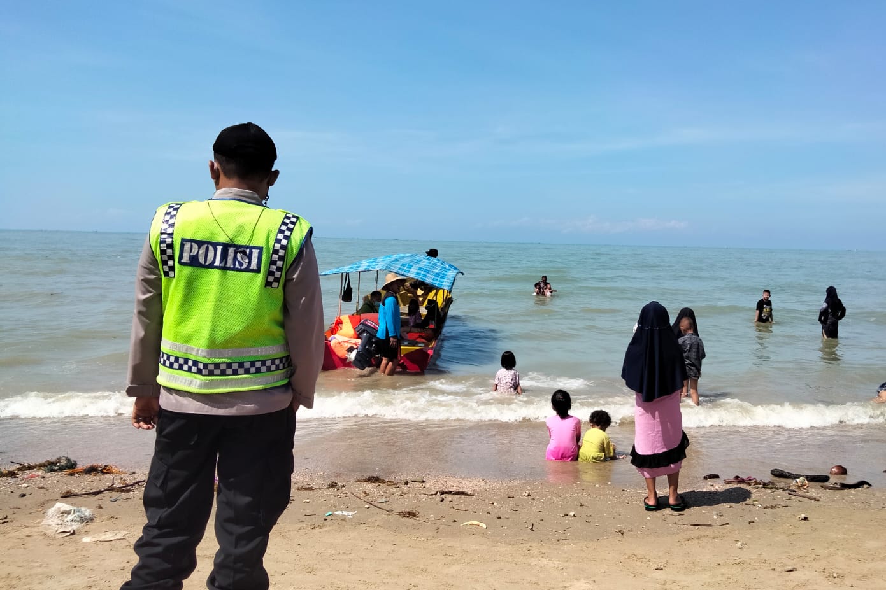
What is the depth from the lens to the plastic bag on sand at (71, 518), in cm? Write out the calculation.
Edges: (46, 511), (92, 520)
Real size across the line of sight ≈ 33.0 cm
Apparent size = √((92 - 46)² + (520 - 511)²) = 47 px
Focal length ≈ 700 px
Distance from the camera = focal length · real size / apparent size = 700 · 33.0 / 47 = 491.5 cm
